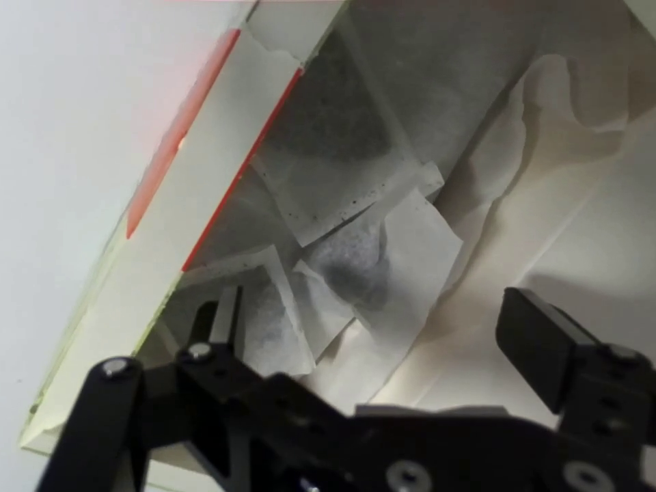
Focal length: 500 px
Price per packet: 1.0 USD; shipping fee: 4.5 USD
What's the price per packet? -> 1.0 USD
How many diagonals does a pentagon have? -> A pentagon has five diagonals.
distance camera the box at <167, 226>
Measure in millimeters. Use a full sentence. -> The range from the camera to the box at <167, 226> is 149 millimeters.
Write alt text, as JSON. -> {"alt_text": "Black gripper above an open box holding whitish translucent packets and creased paper"}
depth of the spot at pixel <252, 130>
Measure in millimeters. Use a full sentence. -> The camera's distance to the spot at pixel <252, 130> comes out to 142 millimeters.
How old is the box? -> Can't tell from the photo.
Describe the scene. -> A black gripper hovers over an open, light-coloured box with red stripes along its edge. Inside are several thin, whitish, translucent packets with dark contents, next to some creased pale paper. A plain white surface is visible outside the box.
